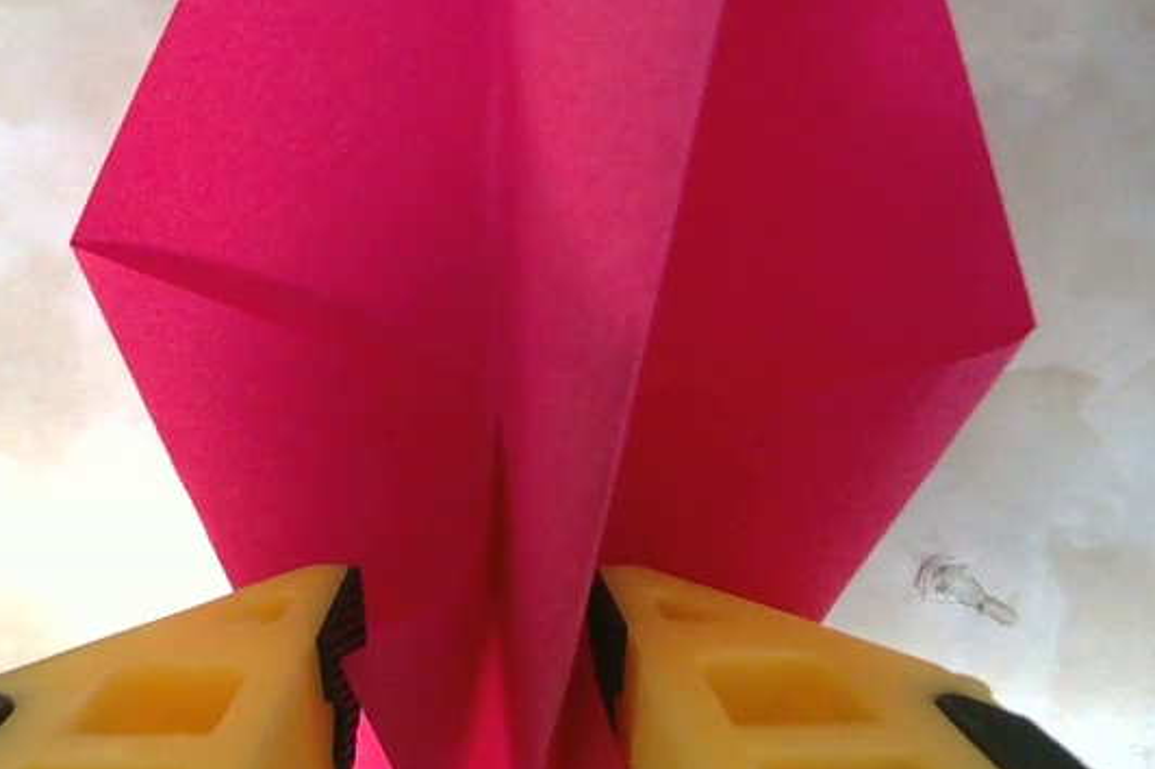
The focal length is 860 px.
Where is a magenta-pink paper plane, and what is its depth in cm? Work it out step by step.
Location: (556, 187)
Edges: (128, 369), (979, 123)
Size in pixels = √((979 − 128)² + (369 − 123)²) = 886 px
Actual size ≈ 10.6 cm
Distance = focal length × actual size ÷ size in pixels = 860 × 10.6 ÷ 886 = 10.3 cm
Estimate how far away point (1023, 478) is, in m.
0.107
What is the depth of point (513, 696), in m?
0.102
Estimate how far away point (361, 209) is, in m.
0.102
